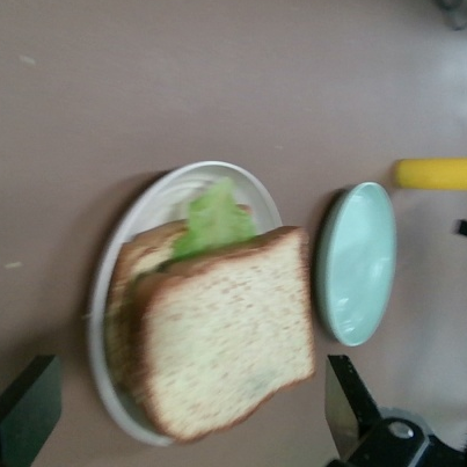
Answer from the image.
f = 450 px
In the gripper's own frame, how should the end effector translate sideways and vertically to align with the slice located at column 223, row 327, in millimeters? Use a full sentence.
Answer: The sideways and vertical offset from the gripper's axis to the slice located at column 223, row 327 is 10 millimeters to the right and 35 millimeters down.
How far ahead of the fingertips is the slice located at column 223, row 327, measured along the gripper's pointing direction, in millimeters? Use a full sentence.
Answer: Measured along the approach axis, the fingertips are short of the slice located at column 223, row 327 by 124 millimeters.
